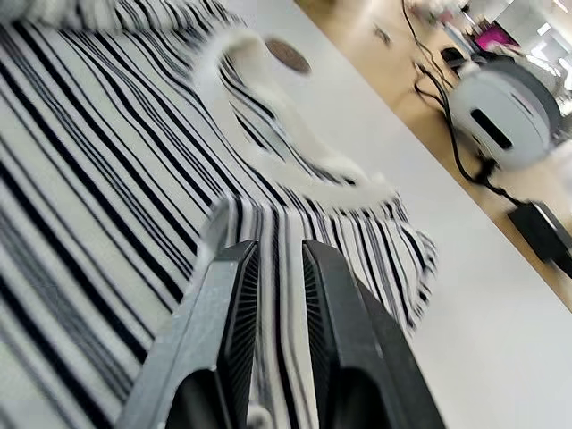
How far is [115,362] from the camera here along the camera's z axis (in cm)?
7.8

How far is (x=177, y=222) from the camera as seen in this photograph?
4.38 inches

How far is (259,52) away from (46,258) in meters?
0.191

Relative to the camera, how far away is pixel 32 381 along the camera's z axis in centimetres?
6.8

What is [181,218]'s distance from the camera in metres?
0.113

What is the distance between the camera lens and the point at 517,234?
33.9 cm

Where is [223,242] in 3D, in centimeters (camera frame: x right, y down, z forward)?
(-2.4, 0.5, 10.9)

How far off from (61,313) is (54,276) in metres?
0.012

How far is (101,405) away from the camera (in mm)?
72

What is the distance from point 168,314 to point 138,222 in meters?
0.037

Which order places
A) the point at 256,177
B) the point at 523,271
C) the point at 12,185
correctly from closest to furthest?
the point at 12,185
the point at 256,177
the point at 523,271

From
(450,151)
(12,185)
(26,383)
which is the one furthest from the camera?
(450,151)

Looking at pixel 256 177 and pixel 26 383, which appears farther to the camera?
pixel 256 177

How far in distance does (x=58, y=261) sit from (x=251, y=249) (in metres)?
0.059

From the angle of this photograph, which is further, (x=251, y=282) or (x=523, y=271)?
(x=523, y=271)

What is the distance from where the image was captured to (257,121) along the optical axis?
16.7 cm

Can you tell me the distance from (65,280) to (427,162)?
32.5 centimetres

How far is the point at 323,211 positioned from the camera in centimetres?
15.9

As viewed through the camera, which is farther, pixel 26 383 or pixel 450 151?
pixel 450 151

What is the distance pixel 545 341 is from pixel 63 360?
12.50 inches

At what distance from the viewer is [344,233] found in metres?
0.152

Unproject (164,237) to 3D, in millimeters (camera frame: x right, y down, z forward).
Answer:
(-46, 2, 105)

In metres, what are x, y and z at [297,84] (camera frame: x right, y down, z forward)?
(0.011, -0.127, 0.235)
